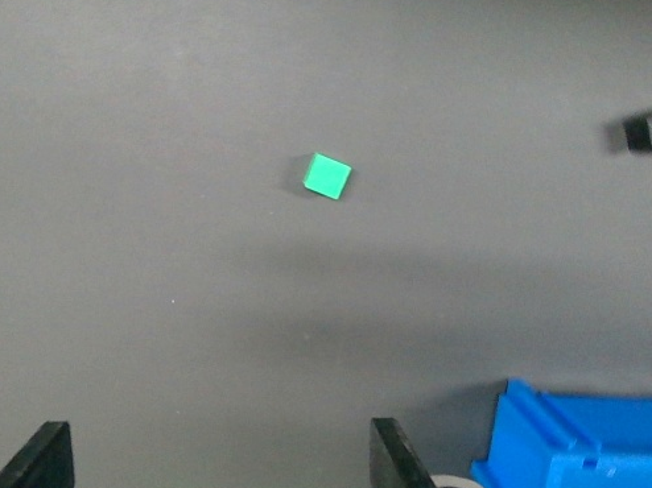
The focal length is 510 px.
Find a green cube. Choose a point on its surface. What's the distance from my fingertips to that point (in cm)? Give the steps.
Where the fingertips would meet: at (222, 453), depth ≈ 16.4 cm
Green cube: at (327, 174), depth ≈ 52.1 cm
Ahead = object depth - fingertip depth = 52.1 - 16.4 = 35.7 cm
Right of the fingertips ≈ 8.5 cm
Down from the fingertips ≈ -14.9 cm
Distance = √(ahead² + right² + down²) = √(35.7² + 8.5² + (-14.9)²) = 39.6 cm
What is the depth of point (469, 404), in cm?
61.4
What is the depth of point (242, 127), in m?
0.536
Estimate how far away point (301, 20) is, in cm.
50.8
